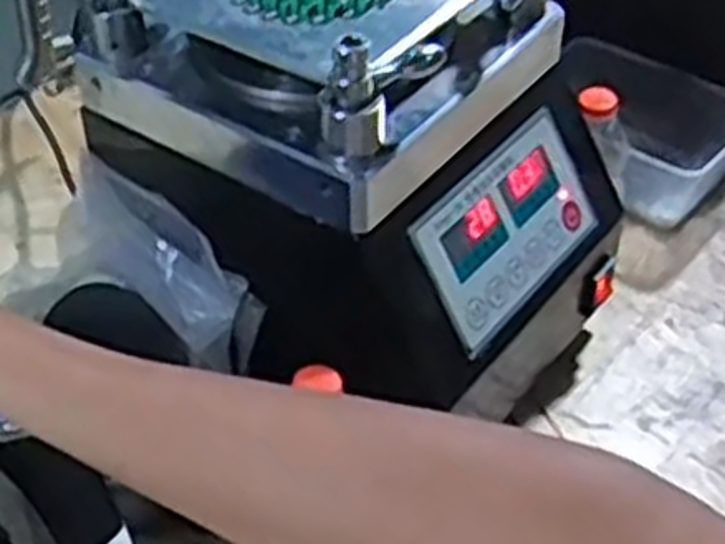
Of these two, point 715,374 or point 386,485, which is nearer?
point 386,485

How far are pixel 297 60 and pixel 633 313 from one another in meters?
0.367

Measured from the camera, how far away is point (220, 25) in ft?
2.032

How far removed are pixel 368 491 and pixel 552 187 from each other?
391mm

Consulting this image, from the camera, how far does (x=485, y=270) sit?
2.200ft

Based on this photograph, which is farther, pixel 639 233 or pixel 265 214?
pixel 639 233

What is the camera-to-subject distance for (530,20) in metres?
0.695

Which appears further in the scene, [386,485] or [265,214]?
[265,214]

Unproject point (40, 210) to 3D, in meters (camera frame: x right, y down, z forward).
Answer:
(-0.264, -0.050, 0.915)

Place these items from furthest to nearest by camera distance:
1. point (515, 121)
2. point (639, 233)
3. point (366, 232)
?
point (639, 233), point (515, 121), point (366, 232)

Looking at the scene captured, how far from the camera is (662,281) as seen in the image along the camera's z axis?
2.843ft

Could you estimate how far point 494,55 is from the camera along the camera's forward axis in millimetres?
662

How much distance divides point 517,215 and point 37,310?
309 millimetres

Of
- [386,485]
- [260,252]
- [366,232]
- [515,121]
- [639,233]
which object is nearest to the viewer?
[386,485]

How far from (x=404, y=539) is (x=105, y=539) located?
172mm

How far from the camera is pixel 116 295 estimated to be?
0.694 metres

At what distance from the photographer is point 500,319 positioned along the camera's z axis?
0.673 metres

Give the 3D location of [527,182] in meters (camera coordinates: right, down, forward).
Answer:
(0.101, -0.055, 0.701)

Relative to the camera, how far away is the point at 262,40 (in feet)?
2.000

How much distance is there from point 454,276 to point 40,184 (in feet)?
1.429

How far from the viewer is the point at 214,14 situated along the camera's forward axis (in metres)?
0.627

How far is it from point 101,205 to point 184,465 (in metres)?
0.352

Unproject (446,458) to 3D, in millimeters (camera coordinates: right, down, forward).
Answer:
(26, 59, 365)
